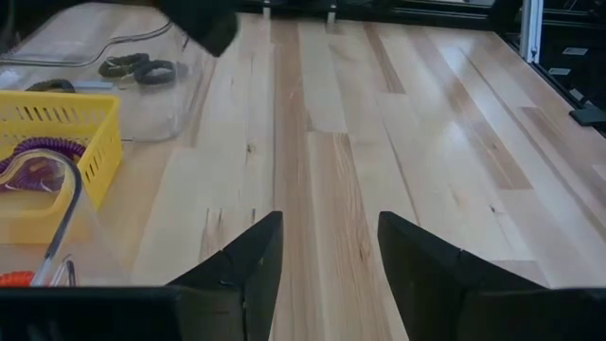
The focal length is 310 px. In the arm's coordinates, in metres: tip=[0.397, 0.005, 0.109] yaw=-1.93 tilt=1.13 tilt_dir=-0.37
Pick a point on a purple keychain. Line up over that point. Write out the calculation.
Purple keychain: at (34, 178)
Where the gripper would land: (314, 337)
Offset right in the picture ≈ -0.221 m
Offset up in the picture ≈ 0.101 m
Picture right, in the arm's axes = (cos(yaw), sin(yaw)) = (cos(-1.93), sin(-1.93)) = (-0.352, -0.936)
Picture up, in the arm's axes = (-sin(yaw), cos(yaw)) = (0.936, -0.352)
Move = offset right × picture right + offset up × picture up = -0.221 × (-0.352, -0.936) + 0.101 × (0.936, -0.352) = (0.172, 0.171) m
Target = tip + move = (0.397, 0.005) + (0.172, 0.171) = (0.569, 0.176) m
Distance to move = √(0.172² + 0.171²) = 0.243 m
Lined up before moving (within 0.02 m)? 0.243 ≥ 0.02, so no
